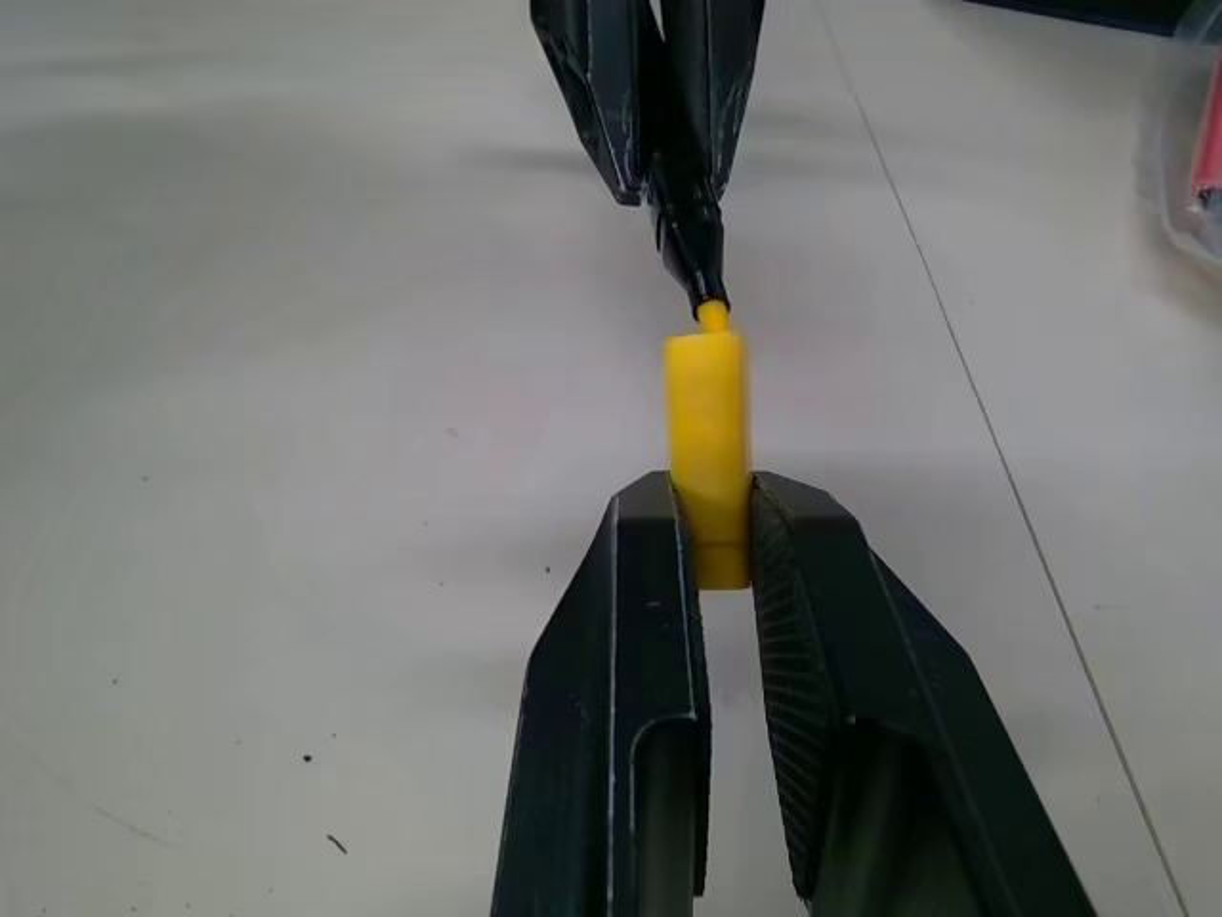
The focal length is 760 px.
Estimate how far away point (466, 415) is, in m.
0.229
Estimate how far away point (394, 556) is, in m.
0.200
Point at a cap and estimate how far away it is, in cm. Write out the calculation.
Location: (705, 426)
Endpoints: (704, 302), (713, 589)
Span in the image = sqrt((713 - 704)^2 + (589 - 302)^2) = 287 px
Physical span: about 3.7 cm
Depth = focal length * physical span / span in the image = 760 * 3.7 / 287 = 9.8 cm
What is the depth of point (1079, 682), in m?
0.217
